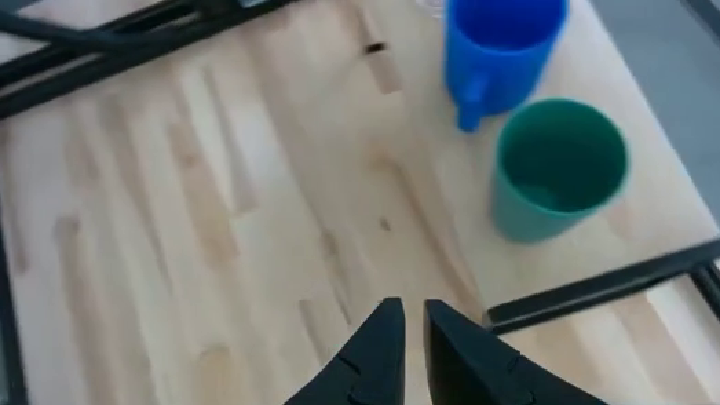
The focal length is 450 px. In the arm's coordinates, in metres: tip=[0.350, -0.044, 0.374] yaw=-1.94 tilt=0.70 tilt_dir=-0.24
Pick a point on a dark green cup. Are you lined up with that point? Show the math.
Dark green cup: at (558, 167)
Going straight down, the gripper lands at: (431, 377)
Error right in the picture ~ 0.097 m
Error up in the picture ~ 0.137 m
Picture right, in the arm's axes = (cos(yaw), sin(yaw)) = (cos(-1.94), sin(-1.94)) = (-0.361, -0.933)
Picture up, in the arm's axes = (-sin(yaw), cos(yaw)) = (0.933, -0.361)
Move = error right * picture right + error up * picture up = 0.097 * (-0.361, -0.933) + 0.137 * (0.933, -0.361) = (0.093, -0.140) m
Target = tip + move = (0.350, -0.044) + (0.093, -0.140) = (0.443, -0.184) m
Length of the move = sqrt(0.093**2 + (-0.140)**2) = 0.168 m
Lined up (within 0.02 m)? 0.168 >= 0.02, so no
